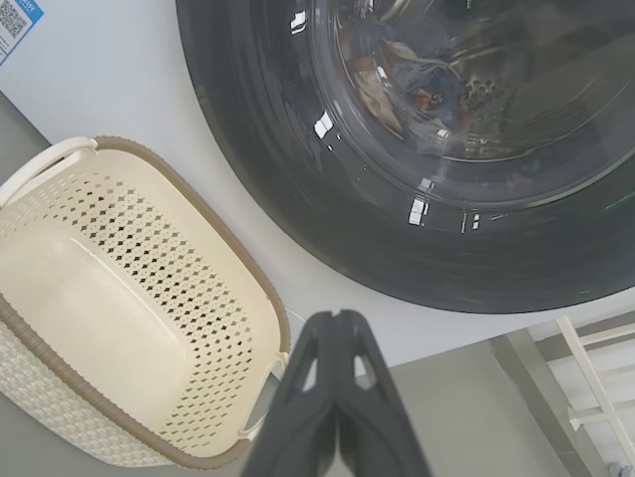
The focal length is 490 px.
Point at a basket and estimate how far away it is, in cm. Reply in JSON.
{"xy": [111, 309], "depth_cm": 52.8}
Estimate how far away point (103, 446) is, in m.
0.406
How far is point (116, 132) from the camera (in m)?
0.488
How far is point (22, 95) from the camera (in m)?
0.487
